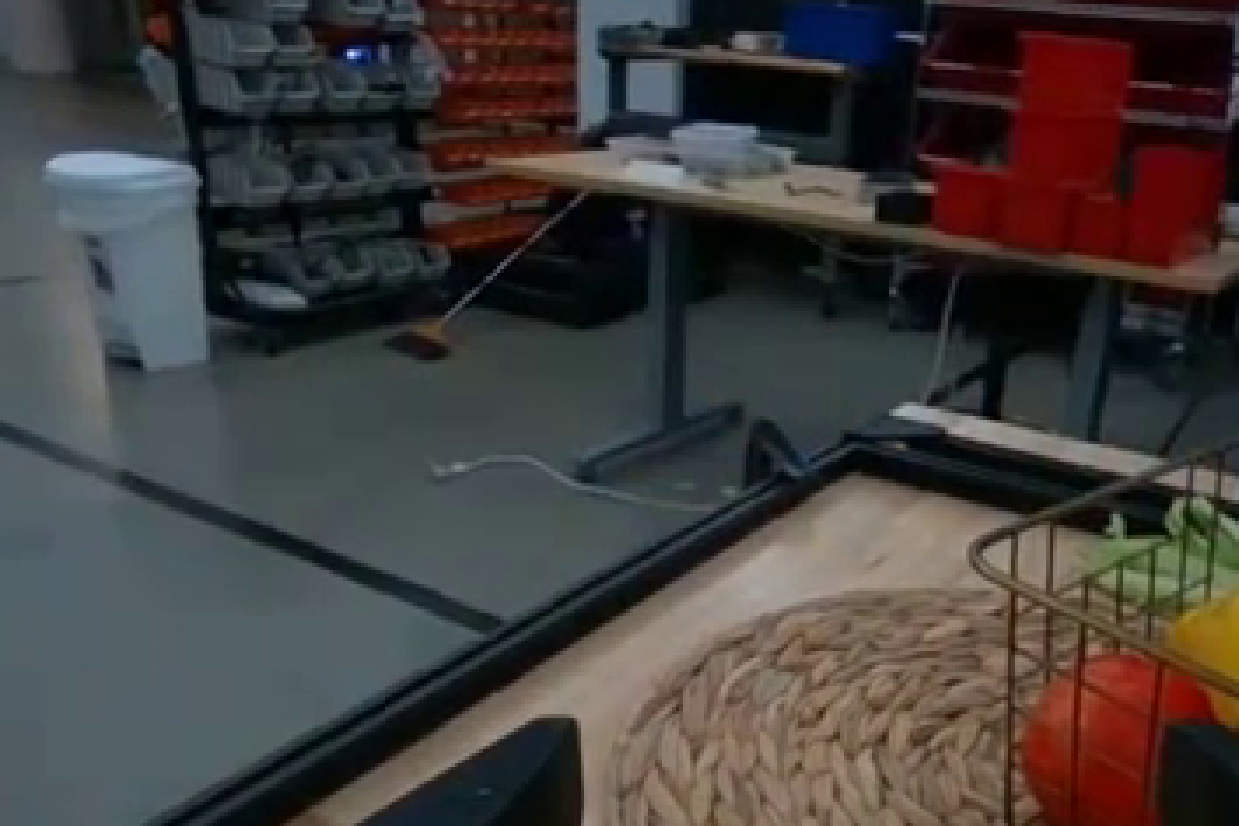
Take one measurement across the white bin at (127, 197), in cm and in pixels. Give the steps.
Actual size ~ 60.5 cm
Edges: (120, 156), (134, 359)
Apparent size = sqrt((134 - 120)**2 + (359 - 156)**2) = 203 px
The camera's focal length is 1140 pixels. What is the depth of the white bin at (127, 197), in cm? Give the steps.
Depth = focal length * actual size / apparent size = 1140 * 60.5 / 203 = 339.8 cm
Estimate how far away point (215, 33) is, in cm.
352.4
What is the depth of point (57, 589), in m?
2.35
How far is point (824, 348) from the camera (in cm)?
425.2
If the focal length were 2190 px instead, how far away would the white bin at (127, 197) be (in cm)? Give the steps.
Depth = focal length * actual size / apparent size = 2190 * 60.5 / 203 = 652.7 cm
